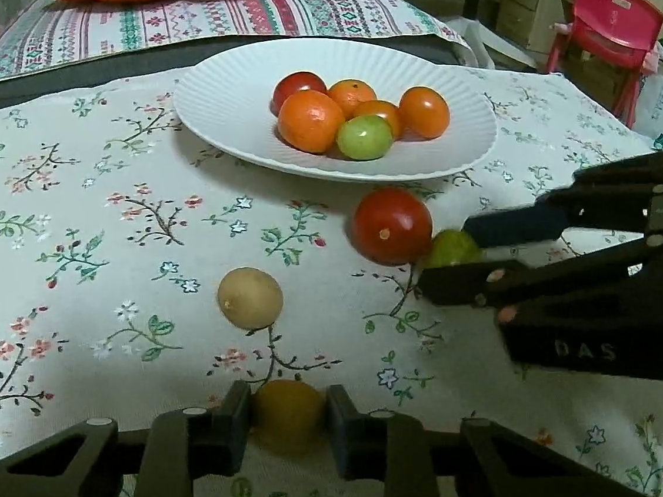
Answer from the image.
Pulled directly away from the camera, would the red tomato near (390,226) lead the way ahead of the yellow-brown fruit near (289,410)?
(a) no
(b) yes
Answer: (b) yes
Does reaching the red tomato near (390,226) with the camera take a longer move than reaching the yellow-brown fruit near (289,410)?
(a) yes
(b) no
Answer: (a) yes
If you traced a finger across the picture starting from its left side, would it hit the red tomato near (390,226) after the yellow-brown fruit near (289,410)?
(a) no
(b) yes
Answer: (b) yes
